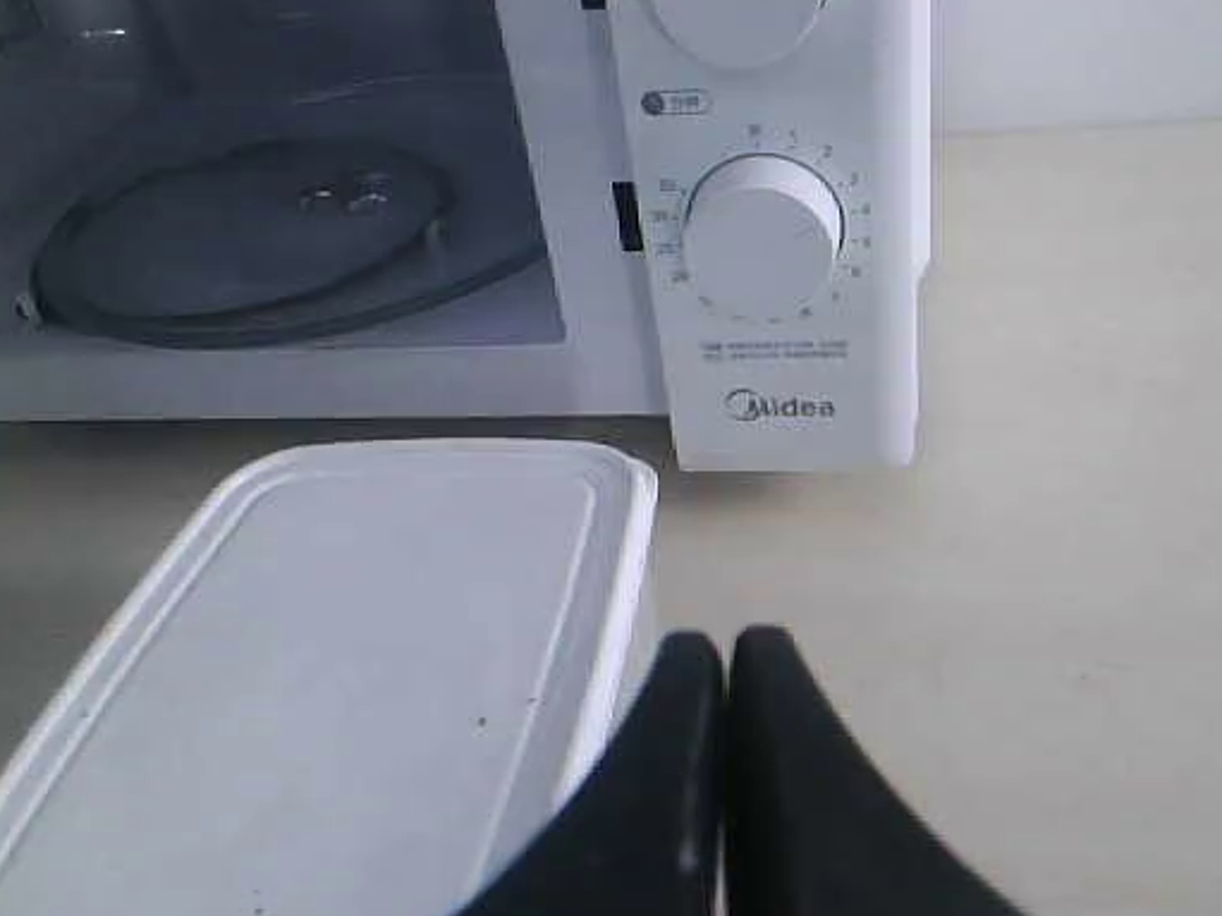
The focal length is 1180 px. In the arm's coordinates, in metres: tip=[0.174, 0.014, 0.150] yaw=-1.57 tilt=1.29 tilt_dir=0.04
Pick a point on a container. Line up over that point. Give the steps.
Container: pixel (350, 689)
Going straight down, the gripper lands: below the image
Offset right in the image ≈ -0.102 m
Offset up in the image ≈ 0.105 m
Image right, in the arm's axes = (cos(yaw), sin(yaw)) = (cos(-1.57), sin(-1.57)) = (0.001, -1.000)
Image up, in the arm's axes = (-sin(yaw), cos(yaw)) = (1.000, 0.001)
Move = offset right × image right + offset up × image up = -0.102 × (0.001, -1.000) + 0.105 × (1.000, 0.001) = (0.105, 0.102) m
Target = tip + move = (0.174, 0.014) + (0.105, 0.102) = (0.279, 0.116) m
Distance to move = √(0.105² + 0.102²) = 0.146 m
Lined up to begin with (within 0.02 m)? 0.146 ≥ 0.02, so no
